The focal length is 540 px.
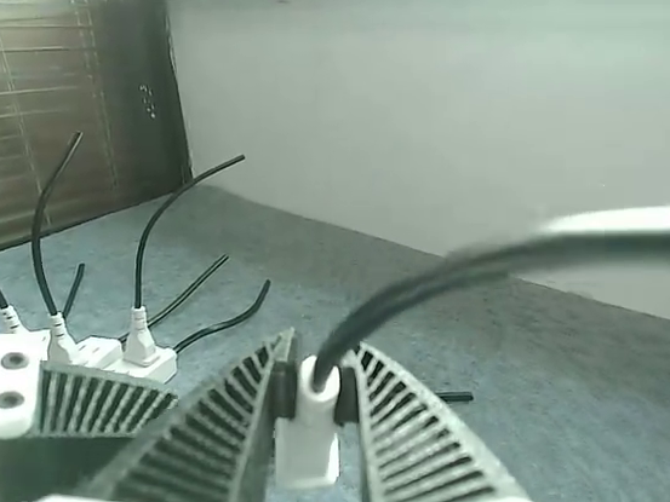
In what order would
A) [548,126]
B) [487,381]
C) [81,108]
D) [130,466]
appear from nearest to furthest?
[130,466]
[487,381]
[548,126]
[81,108]

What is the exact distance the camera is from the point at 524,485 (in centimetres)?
26.7

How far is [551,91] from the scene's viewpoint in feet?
1.348

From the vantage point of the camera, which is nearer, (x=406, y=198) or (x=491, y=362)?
(x=491, y=362)

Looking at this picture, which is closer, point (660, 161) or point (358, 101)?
point (660, 161)

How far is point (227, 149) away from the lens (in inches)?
27.68

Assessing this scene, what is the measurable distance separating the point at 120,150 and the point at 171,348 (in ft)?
1.304

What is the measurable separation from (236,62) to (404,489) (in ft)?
2.026

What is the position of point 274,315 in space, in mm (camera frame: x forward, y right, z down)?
(400, -44, 47)

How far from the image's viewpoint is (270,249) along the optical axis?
19.21 inches

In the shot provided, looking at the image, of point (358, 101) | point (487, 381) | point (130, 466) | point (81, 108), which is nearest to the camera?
point (130, 466)

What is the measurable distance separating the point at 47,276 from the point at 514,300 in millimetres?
379

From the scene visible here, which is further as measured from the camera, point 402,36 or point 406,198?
point 406,198

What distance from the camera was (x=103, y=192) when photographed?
0.683 metres

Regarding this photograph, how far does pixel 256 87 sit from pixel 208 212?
16.3 centimetres

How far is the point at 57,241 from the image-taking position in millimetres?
522

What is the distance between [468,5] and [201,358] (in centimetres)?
33.3

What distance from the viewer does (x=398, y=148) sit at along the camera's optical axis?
526mm

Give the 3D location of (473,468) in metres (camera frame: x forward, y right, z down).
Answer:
(0.082, 0.021, 0.033)

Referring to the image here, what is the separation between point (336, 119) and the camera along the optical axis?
0.563 m

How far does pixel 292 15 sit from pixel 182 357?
363 millimetres

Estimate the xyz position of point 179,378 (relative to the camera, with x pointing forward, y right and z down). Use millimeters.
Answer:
(348, -97, 80)

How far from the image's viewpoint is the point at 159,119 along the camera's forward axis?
0.705 meters
